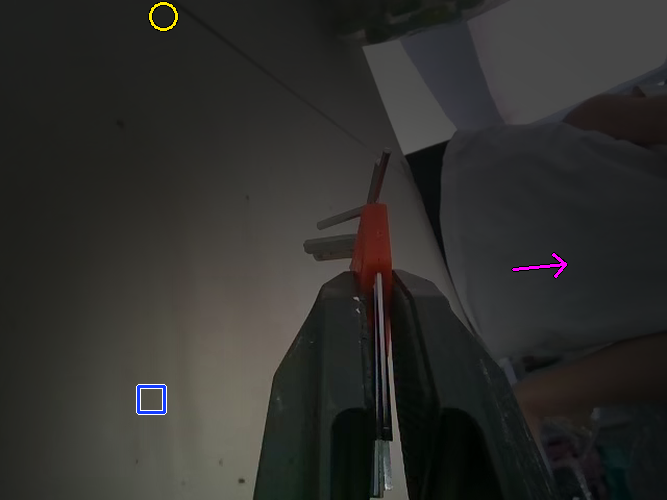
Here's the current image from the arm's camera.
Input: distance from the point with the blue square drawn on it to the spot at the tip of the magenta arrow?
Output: ~0.606 m
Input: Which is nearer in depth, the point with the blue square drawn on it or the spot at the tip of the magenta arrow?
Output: The point with the blue square drawn on it
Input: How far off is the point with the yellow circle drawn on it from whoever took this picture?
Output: ~0.173 m
